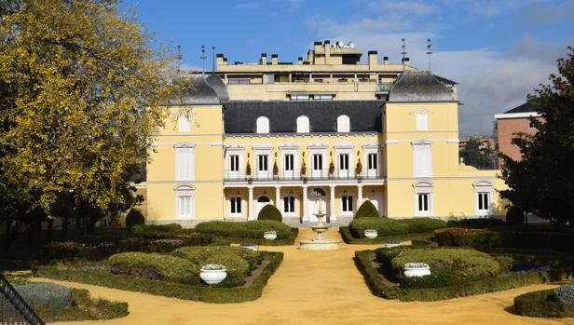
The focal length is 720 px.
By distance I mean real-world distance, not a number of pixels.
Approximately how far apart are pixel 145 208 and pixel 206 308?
116ft

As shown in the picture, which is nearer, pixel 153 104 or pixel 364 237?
pixel 153 104

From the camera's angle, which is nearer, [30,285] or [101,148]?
[30,285]

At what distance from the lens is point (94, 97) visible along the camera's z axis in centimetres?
2348

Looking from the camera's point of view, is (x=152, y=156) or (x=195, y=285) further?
(x=152, y=156)

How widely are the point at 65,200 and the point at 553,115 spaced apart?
21.6 metres

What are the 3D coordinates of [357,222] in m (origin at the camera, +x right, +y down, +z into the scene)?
(4.06, 3.44, 41.59)

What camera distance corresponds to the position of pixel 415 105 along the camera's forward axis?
52.2 metres

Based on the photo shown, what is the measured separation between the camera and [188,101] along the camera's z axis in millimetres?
51625

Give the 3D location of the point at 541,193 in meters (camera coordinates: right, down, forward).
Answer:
(10.27, 1.24, 29.06)

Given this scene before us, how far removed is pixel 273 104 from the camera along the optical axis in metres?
57.2

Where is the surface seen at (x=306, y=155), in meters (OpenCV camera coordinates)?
(1.47, -0.50, 55.44)

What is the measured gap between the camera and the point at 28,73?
2183 centimetres

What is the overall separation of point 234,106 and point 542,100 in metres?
33.1

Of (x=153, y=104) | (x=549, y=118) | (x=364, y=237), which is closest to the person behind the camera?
(x=153, y=104)

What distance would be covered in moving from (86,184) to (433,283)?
1079 cm

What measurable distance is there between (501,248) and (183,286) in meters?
16.0

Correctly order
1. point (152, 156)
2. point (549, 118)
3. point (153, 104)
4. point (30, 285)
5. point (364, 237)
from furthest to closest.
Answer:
point (152, 156), point (364, 237), point (549, 118), point (153, 104), point (30, 285)

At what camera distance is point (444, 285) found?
20.0 meters

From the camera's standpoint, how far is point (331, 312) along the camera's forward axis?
17531mm

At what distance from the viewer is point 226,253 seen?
24.6 metres

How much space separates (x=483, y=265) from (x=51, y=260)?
1490cm

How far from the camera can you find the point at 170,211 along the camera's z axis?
171ft
